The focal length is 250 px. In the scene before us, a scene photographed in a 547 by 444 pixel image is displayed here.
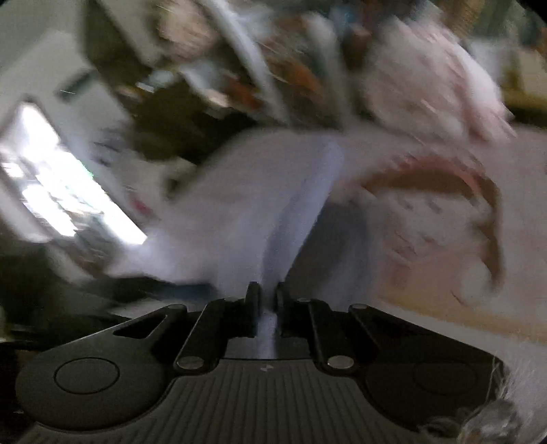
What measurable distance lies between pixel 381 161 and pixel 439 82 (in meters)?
0.144

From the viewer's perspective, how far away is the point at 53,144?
185.5 cm

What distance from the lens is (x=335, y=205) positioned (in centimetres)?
31.1

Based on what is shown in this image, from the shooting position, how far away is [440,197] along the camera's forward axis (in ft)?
0.756

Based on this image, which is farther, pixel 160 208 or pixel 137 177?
pixel 137 177

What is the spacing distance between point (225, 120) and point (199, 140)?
104mm

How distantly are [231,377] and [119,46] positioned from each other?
211.6 cm

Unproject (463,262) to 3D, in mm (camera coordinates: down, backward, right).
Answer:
(31, -172, 174)

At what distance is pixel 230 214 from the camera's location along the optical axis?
43.2 centimetres

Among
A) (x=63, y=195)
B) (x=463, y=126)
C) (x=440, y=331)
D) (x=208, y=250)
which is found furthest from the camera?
(x=63, y=195)

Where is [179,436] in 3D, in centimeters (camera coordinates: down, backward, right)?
(4.0, -3.4, -1.6)

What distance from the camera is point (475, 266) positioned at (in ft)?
0.530

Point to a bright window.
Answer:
[62, 191]

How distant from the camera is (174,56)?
747 millimetres

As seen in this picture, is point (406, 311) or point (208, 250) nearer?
point (406, 311)

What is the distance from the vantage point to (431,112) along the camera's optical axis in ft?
0.862

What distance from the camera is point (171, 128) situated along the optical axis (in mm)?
697

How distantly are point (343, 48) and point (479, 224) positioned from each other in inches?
16.97

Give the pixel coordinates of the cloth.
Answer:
[260,205]
